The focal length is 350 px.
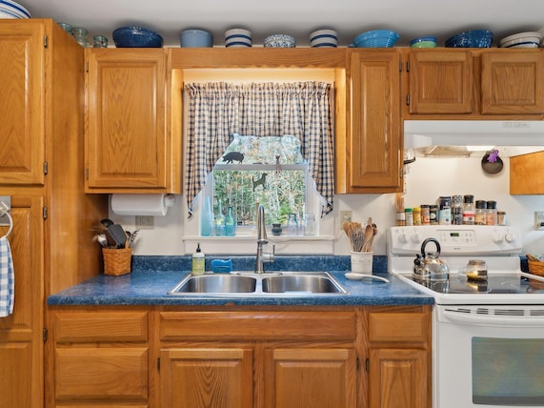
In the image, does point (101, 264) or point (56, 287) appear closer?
point (56, 287)

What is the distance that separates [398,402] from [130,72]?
2.12 meters

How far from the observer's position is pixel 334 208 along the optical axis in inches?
91.4

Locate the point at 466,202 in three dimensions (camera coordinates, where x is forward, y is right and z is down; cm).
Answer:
(226, 121, -1)

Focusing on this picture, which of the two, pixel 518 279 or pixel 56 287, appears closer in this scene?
pixel 56 287

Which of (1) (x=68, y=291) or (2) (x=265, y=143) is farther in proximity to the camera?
(2) (x=265, y=143)

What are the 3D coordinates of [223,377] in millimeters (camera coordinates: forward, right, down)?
(1594, -221, 787)

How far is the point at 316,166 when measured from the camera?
2.21 m

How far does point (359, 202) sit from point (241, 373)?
4.17ft

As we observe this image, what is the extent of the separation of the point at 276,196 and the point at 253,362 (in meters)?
1.10

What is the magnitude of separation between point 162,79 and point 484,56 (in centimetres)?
177

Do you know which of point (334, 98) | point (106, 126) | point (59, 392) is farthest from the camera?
point (334, 98)

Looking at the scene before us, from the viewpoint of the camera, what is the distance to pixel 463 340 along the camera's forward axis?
5.24 ft

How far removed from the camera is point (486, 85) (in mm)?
1973

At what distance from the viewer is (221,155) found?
7.27 feet

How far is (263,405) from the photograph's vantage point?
161 cm

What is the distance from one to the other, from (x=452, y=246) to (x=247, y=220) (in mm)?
1274

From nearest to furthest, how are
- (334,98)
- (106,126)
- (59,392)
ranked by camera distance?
(59,392) < (106,126) < (334,98)

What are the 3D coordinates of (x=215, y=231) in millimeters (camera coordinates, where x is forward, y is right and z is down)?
(2330, -373, 180)

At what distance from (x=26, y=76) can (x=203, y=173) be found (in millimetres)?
1008

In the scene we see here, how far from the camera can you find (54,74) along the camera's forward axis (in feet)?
5.39

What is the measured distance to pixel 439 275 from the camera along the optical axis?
192 centimetres

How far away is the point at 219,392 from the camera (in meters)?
1.59
